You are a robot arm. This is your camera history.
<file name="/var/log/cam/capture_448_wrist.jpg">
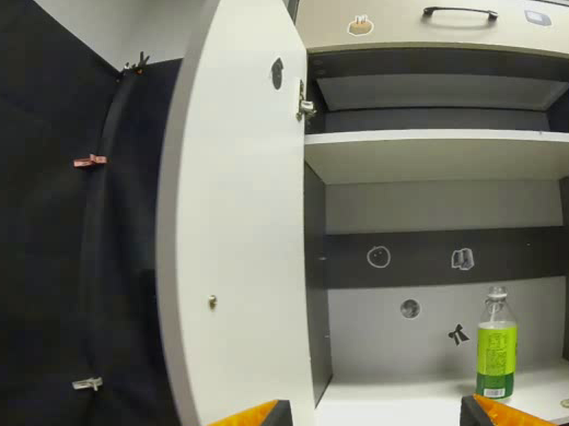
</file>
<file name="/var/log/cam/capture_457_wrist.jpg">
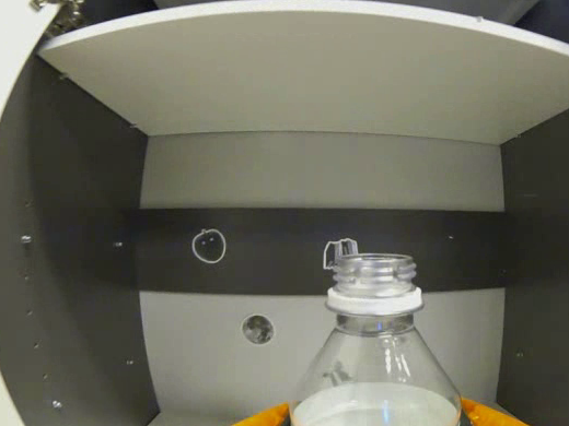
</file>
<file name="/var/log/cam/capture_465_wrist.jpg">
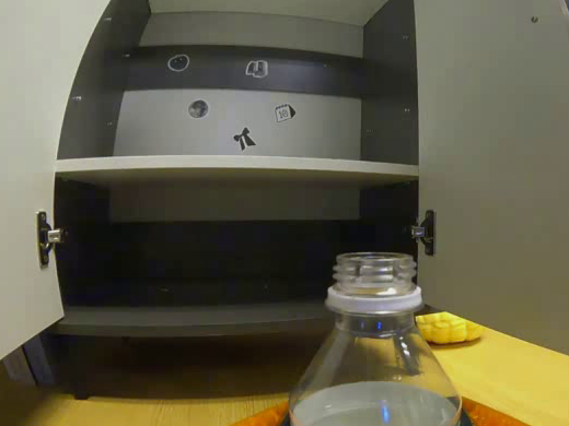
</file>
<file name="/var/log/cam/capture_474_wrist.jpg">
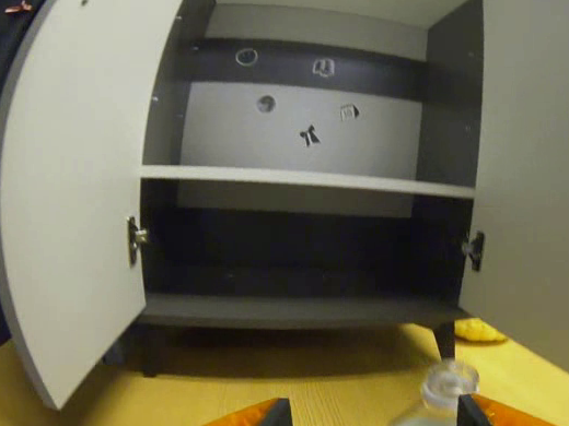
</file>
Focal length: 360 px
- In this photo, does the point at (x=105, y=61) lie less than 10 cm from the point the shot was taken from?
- Nope
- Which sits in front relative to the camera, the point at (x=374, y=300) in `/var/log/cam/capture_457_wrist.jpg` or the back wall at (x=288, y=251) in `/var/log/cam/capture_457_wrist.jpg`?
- The point at (x=374, y=300) in `/var/log/cam/capture_457_wrist.jpg`
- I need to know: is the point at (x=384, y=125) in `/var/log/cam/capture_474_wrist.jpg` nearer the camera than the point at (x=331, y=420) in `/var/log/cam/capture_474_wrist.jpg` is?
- Nope
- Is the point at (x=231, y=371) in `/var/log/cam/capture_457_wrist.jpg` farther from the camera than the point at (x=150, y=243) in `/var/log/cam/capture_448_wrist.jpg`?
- Nope
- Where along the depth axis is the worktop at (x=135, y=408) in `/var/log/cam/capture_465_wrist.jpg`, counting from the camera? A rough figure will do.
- 36 cm
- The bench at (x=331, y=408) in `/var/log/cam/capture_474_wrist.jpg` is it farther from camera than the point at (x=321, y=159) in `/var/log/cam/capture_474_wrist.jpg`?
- Nope
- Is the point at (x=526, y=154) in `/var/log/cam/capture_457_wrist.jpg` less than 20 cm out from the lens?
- Nope
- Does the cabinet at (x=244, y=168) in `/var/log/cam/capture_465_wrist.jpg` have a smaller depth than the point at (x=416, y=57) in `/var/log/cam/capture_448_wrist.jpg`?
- Yep
